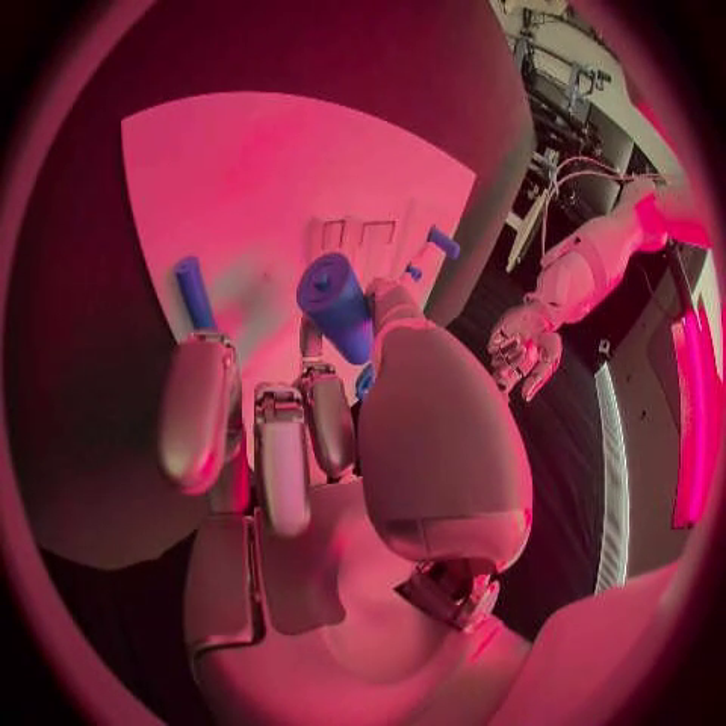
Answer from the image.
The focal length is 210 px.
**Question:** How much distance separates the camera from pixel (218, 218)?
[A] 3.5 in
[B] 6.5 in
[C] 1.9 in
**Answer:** A

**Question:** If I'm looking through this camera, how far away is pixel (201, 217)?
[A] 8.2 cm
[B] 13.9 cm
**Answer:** A

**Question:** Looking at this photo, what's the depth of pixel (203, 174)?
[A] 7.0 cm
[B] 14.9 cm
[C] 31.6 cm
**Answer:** A

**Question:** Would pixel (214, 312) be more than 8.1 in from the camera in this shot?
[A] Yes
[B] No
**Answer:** B

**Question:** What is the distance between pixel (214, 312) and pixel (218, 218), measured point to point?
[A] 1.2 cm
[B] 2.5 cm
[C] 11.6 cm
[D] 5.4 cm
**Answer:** D

